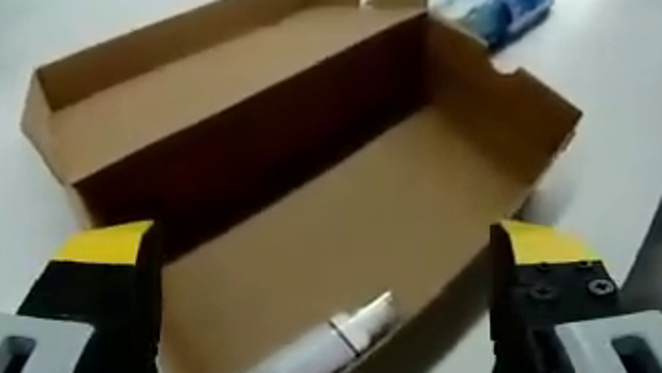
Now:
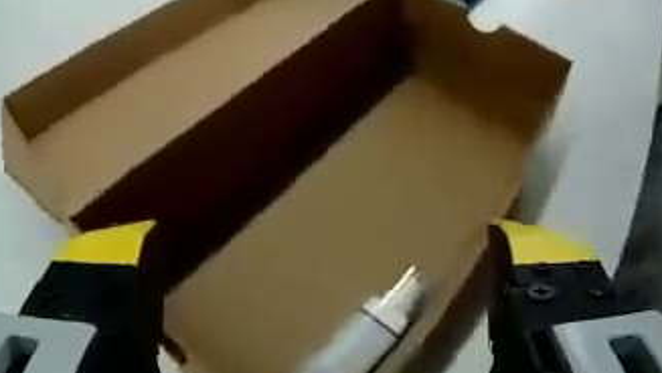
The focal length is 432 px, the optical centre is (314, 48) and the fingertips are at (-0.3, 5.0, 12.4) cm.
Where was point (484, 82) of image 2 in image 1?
[494, 122]
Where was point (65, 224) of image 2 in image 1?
[68, 188]
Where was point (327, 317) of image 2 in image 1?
[296, 323]
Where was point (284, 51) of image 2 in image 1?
[303, 65]
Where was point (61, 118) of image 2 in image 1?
[88, 96]
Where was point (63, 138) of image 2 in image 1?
[86, 114]
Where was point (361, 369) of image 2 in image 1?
out of view
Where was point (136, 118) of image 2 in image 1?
[155, 105]
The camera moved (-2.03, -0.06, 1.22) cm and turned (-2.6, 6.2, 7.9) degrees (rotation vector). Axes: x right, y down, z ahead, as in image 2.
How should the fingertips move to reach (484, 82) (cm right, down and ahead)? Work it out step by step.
Match in image 1: (494, 122)
Lens distortion: too large to triangulate
Depth by eye ~ 32.4 cm
Right of the camera ~ 13.6 cm
Down from the camera ~ 2.7 cm
From the fingertips = (right, down, depth) - fingertips = (13.6, 2.7, 32.4) - (-0.3, 5.0, 12.4) = (13.9, -2.3, 20.0) cm
Between the fingers? no
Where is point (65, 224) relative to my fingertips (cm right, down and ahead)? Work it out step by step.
Match in image 1: (68, 188)
Lens distortion: too large to triangulate
Depth by eye ~ 17.1 cm
Right of the camera ~ -12.1 cm
Down from the camera ~ 8.5 cm
From the fingertips = (right, down, depth) - fingertips = (-12.1, 8.5, 17.1) - (-0.3, 5.0, 12.4) = (-11.8, 3.5, 4.7) cm
Between the fingers? no
